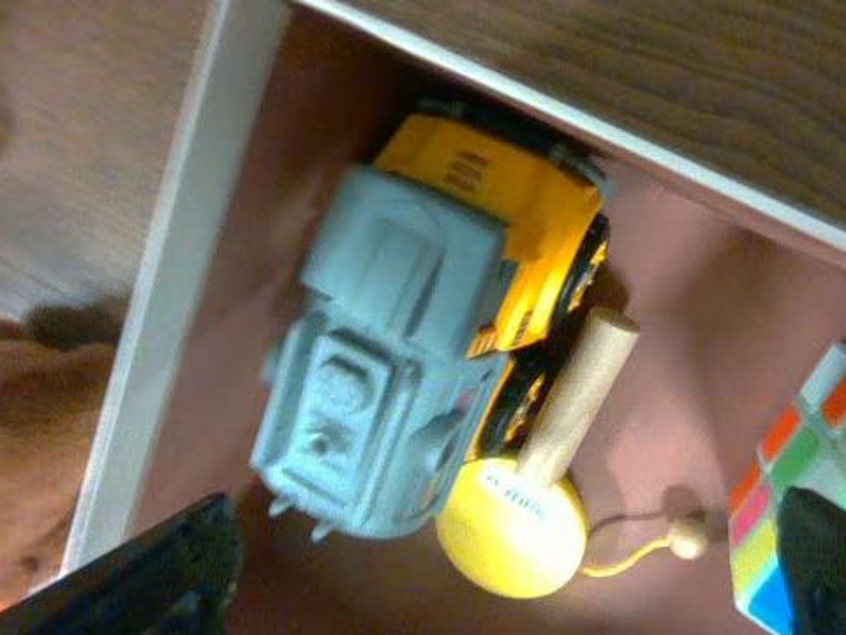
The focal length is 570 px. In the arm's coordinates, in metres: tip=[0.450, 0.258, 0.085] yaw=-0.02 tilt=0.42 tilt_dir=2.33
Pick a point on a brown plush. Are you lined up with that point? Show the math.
Brown plush: at (18, 388)
Spot straight below the gripper: (572, 401)
Error right in the image ~ -0.198 m
Error up in the image ~ -0.007 m, after correcting for the viewing angle (in raw pixels, the point is above the landing spot)
Image right, in the arm's axes = (cos(yaw), sin(yaw)) = (cos(-0.02), sin(-0.02)) = (1.000, -0.020)
Image up, in the arm's axes = (-sin(yaw), cos(yaw)) = (0.020, 1.000)
Move = error right * image right + error up * image up = -0.198 * (1.000, -0.020) + (-0.007) * (0.020, 1.000) = (-0.198, -0.003) m
Goal = tip + move = (0.450, 0.258) + (-0.198, -0.003) = (0.252, 0.255) m
Distance to move = sqrt((-0.198)**2 + (-0.003)**2) = 0.198 m
Lined up (within 0.02 m)? 0.198 >= 0.02, so no
